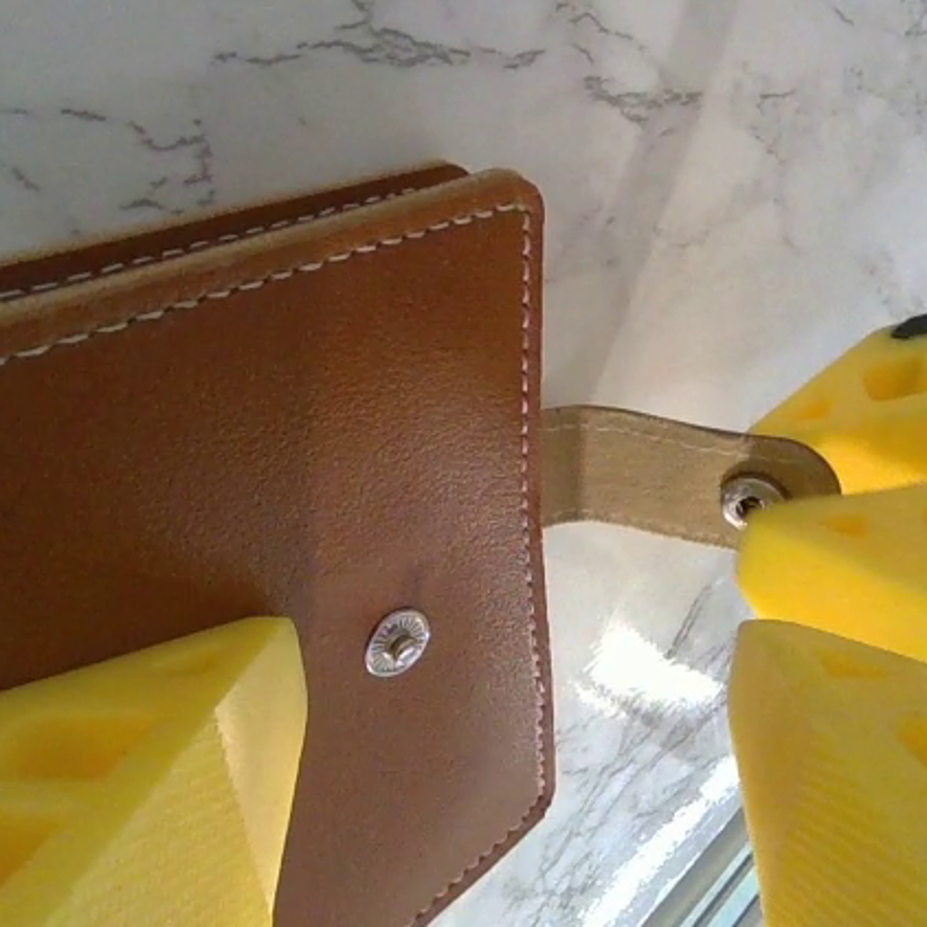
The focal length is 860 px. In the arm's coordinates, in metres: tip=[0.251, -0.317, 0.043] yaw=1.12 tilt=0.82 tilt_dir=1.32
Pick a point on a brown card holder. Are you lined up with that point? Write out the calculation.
Brown card holder: pixel (102, 449)
Going straight down, the gripper lands at: (426, 607)
Offset right in the picture ≈ -0.034 m
Offset up in the picture ≈ 0.033 m
Picture right, in the arm's axes = (cos(yaw), sin(yaw)) = (cos(1.12), sin(1.12)) = (0.436, 0.900)
Picture up, in the arm's axes = (-sin(yaw), cos(yaw)) = (-0.900, 0.436)
Move = offset right * picture right + offset up * picture up = -0.034 * (0.436, 0.900) + 0.033 * (-0.900, 0.436) = (-0.045, -0.016) m
Goal = tip + move = (0.251, -0.317) + (-0.045, -0.016) = (0.206, -0.333) m
Length of the move = sqrt((-0.045)^2 + (-0.016)^2) = 0.048 m
Lined up (within 0.02 m)? 0.048 >= 0.02, so no
